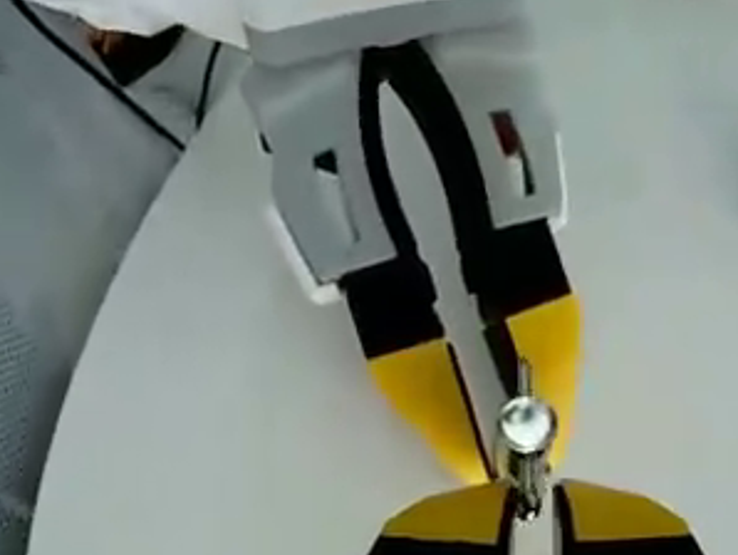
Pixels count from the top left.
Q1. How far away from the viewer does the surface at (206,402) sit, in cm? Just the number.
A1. 19.6

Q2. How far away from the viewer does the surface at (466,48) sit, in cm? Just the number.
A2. 13.6

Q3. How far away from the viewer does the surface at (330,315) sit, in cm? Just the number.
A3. 21.2

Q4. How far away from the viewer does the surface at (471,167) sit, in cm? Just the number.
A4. 13.6

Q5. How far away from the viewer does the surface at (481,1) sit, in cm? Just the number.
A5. 11.8

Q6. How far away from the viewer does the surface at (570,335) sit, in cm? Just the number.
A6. 12.9

